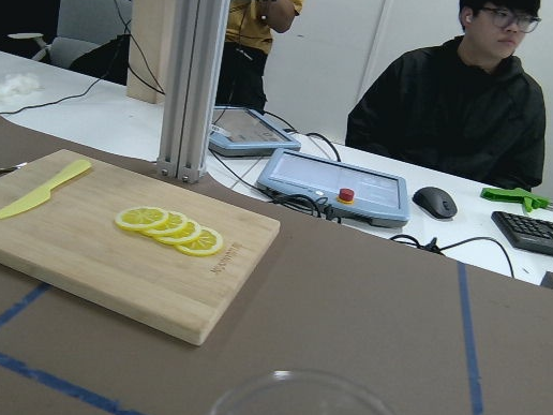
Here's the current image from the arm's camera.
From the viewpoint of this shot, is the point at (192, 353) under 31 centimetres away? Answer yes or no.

no

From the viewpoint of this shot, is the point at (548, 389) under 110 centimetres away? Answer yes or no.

yes

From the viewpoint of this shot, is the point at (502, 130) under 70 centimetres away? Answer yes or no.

no

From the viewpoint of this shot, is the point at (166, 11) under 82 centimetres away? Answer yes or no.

no

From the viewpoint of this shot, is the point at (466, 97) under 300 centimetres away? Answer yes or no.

yes

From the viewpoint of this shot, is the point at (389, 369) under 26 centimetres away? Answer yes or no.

no

